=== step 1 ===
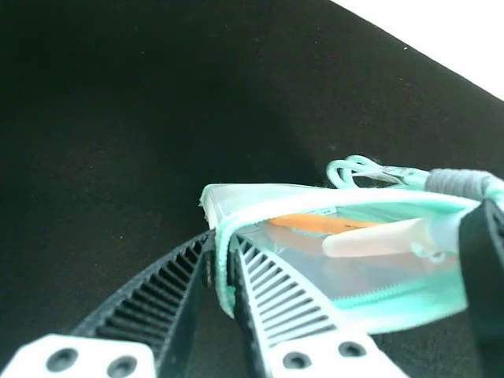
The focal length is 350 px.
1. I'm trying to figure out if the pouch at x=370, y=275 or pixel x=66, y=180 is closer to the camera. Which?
pouch at x=370, y=275
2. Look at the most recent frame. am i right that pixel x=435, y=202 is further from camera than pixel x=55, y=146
No
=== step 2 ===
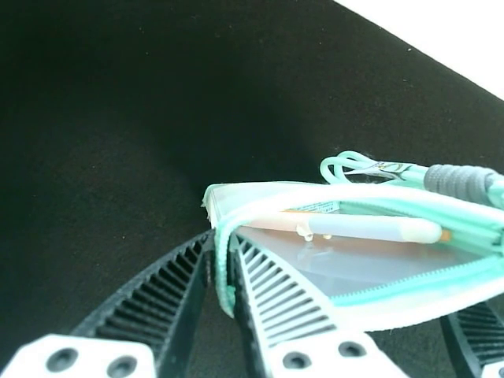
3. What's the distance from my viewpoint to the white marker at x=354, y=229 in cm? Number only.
13.5
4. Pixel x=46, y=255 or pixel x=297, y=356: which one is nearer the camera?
pixel x=297, y=356
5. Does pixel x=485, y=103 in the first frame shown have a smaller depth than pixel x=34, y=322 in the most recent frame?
No
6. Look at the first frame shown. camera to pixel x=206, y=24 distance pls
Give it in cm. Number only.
27.3
